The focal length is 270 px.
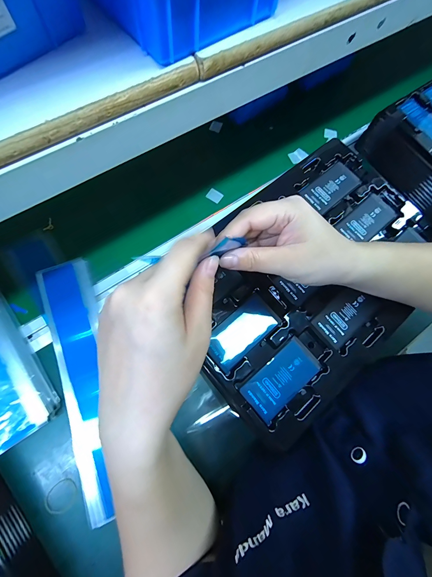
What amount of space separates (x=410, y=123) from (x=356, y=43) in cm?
20.4

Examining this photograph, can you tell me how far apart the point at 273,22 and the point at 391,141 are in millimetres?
675

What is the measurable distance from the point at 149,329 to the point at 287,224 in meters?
0.14

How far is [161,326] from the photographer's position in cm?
15.4

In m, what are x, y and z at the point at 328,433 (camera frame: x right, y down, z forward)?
(0.101, 0.131, 0.240)

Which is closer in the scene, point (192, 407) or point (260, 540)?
point (260, 540)

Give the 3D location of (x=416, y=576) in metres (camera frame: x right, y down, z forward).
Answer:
(0.093, 0.134, 0.123)

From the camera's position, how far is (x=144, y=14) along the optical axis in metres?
0.18

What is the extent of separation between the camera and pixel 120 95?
0.19m

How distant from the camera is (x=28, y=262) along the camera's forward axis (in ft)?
1.25

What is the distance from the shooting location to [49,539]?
298 mm

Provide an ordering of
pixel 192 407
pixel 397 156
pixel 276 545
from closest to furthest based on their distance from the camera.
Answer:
pixel 276 545
pixel 192 407
pixel 397 156

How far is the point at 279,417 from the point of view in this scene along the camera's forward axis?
0.27m

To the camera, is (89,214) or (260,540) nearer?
(260,540)

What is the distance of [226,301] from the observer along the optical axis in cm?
29.7

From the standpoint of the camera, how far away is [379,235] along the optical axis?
346mm

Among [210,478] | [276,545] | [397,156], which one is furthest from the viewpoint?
[397,156]

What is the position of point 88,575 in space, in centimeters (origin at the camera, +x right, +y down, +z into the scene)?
(-14.5, 32.5, 30.1)

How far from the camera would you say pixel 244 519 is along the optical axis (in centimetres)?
22.3

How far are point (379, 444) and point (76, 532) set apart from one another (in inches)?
13.89

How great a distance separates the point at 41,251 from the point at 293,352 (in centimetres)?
37.5

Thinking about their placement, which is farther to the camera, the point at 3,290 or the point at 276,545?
the point at 3,290

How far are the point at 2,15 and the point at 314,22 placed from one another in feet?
0.80
